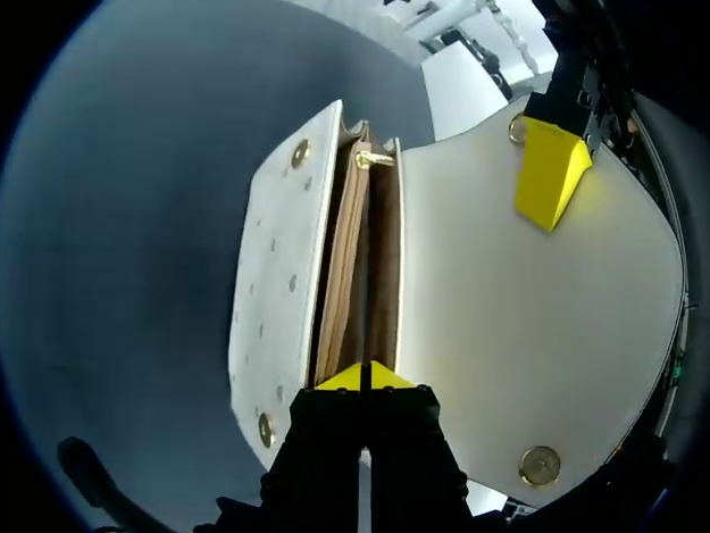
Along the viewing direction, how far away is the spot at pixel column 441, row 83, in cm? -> I'd say 43 cm.
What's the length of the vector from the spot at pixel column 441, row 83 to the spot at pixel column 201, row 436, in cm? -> I get 74 cm.
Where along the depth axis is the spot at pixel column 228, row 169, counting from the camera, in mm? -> Maybe 198 mm.
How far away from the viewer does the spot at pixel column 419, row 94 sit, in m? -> Looks like 0.43 m.
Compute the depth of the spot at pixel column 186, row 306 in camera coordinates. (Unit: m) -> 0.17 m, roughly.
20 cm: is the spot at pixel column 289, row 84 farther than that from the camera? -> Yes
